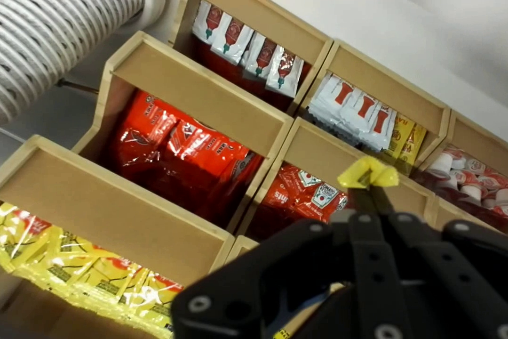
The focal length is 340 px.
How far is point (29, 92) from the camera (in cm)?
32.7
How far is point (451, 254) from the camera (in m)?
0.098
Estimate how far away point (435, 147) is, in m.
0.413
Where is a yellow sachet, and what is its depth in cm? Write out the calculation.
Location: (22, 237)
Edges: (1, 265), (28, 212)
Size in pixels = sqrt((28 - 1)^2 + (265 - 212)^2) = 59 px
Physical size: about 4.3 cm
Distance from the camera = focal length * physical size / size in pixels = 340 * 4.3 / 59 = 24.8 cm
